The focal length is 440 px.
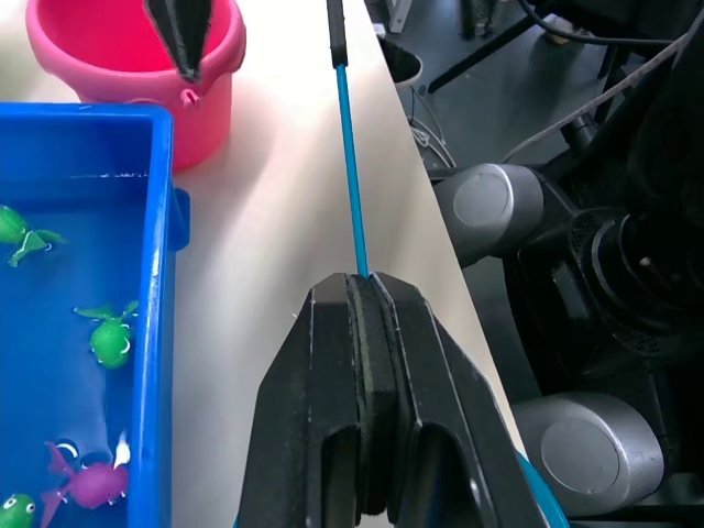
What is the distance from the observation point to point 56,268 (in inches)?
9.40

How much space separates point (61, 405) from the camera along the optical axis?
0.686ft

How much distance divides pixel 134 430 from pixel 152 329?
0.123 ft

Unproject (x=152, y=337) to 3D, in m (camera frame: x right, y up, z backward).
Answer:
(-0.078, -0.029, -0.169)

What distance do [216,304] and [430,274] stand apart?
144 millimetres

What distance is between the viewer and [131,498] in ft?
0.48

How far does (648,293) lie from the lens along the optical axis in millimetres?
372

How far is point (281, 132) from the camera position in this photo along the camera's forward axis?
341 millimetres

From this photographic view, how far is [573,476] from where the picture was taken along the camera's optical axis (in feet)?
1.19

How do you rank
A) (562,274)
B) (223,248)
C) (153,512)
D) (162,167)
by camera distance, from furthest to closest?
1. (562,274)
2. (223,248)
3. (162,167)
4. (153,512)

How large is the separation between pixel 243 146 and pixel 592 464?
38.4cm

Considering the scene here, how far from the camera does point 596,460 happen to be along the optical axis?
357 millimetres

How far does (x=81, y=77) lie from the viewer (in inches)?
8.90

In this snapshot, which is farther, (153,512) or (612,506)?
(612,506)

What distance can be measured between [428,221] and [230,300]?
0.15 meters

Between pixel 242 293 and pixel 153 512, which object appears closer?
pixel 153 512

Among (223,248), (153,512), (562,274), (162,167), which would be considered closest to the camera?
(153,512)

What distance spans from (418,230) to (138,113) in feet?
0.64

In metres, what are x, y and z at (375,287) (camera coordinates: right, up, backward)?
(0.004, -0.004, -0.081)

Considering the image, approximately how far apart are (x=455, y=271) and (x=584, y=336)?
0.21 m

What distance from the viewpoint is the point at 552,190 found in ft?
1.58

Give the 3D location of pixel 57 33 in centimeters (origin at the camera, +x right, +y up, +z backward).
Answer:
(-17.0, 13.4, -24.8)

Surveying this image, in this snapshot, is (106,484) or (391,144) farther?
(391,144)
